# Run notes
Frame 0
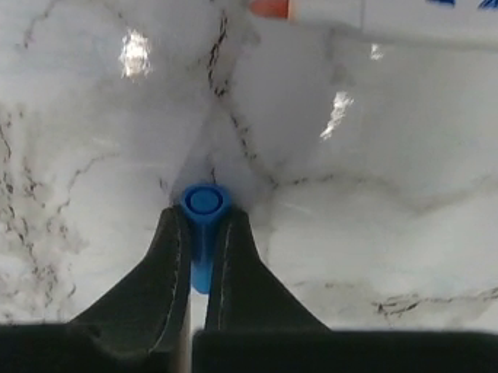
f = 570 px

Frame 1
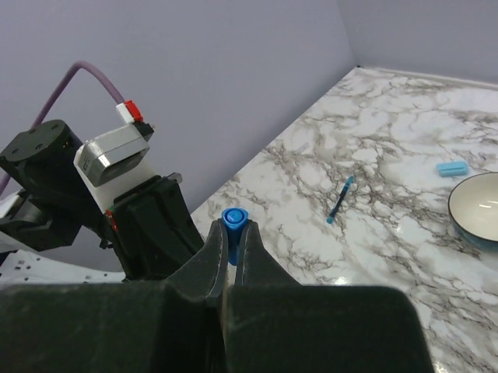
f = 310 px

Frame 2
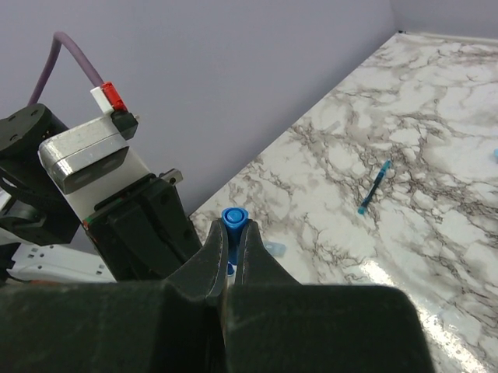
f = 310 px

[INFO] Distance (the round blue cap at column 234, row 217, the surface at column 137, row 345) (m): 0.105
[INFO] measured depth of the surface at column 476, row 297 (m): 0.373
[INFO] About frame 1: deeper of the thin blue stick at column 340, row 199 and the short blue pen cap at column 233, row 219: thin blue stick
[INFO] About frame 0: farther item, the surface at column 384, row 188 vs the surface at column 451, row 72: surface at column 384, row 188
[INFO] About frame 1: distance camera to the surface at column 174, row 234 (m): 0.262
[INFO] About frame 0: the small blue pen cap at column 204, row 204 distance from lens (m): 0.142
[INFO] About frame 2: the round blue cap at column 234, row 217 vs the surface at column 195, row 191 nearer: round blue cap at column 234, row 217
